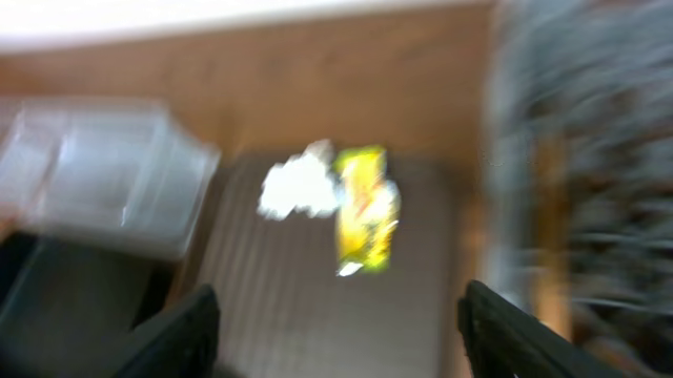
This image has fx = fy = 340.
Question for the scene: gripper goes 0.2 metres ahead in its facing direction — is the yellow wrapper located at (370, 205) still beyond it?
Yep.

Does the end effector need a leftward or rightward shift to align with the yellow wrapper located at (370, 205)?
Right.

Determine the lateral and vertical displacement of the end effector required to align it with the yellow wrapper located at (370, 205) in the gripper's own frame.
0.038 metres to the right, then 0.097 metres down.

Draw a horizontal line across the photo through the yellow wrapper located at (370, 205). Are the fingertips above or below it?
Below.

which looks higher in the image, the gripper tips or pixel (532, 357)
The gripper tips.

